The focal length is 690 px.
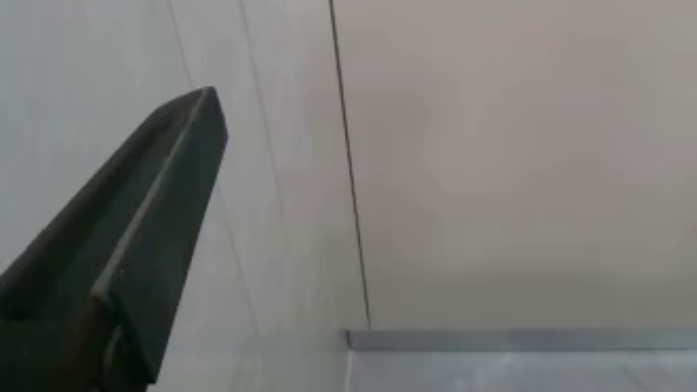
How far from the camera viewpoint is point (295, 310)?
1.826 feet

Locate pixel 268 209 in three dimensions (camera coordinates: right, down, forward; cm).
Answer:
(-4.9, 0.8, 45.7)

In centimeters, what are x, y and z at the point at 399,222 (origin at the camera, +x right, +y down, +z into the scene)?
(5.1, 2.4, 66.5)

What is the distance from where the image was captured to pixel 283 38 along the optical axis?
0.472m

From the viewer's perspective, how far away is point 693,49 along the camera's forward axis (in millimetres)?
493

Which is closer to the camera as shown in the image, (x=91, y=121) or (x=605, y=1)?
(x=91, y=121)

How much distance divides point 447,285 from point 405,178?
156 millimetres

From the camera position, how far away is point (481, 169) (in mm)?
605

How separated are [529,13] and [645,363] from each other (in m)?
0.540

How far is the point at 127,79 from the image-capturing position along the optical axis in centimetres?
25.6

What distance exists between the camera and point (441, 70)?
1.761ft

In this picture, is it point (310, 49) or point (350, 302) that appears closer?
point (310, 49)

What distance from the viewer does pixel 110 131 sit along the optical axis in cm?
24.9

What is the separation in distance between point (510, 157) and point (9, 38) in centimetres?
46.2

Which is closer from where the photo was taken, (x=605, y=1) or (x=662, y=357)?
(x=605, y=1)

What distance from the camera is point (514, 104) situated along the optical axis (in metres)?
0.551

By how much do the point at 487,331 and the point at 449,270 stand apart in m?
0.163

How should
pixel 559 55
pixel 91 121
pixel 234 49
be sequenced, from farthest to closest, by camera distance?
pixel 559 55 > pixel 234 49 > pixel 91 121

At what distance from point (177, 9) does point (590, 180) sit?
1.389 ft

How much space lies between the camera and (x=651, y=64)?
0.508 m

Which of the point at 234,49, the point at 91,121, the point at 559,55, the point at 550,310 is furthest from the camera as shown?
the point at 550,310

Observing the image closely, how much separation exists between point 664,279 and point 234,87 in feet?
1.669

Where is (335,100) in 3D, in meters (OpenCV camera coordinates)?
(-0.008, -0.080, 0.569)
